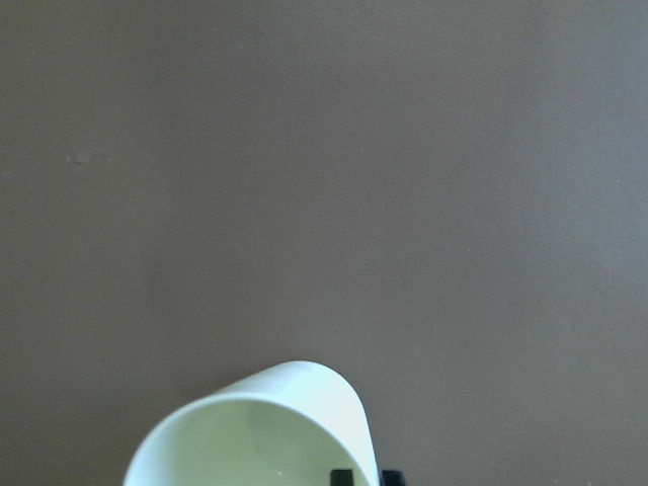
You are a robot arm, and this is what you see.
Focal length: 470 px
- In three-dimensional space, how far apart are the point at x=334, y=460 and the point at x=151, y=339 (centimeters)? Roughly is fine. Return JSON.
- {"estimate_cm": 10}
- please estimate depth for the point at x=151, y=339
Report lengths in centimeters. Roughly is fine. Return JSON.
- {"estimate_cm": 21}
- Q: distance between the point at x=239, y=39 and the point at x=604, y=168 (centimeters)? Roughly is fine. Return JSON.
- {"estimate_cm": 18}
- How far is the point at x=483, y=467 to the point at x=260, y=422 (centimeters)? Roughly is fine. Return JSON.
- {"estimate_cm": 11}
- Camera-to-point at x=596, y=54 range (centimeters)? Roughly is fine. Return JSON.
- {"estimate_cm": 21}
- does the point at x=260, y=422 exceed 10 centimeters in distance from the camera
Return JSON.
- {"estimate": true}
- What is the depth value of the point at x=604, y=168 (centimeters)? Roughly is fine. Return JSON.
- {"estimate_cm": 22}
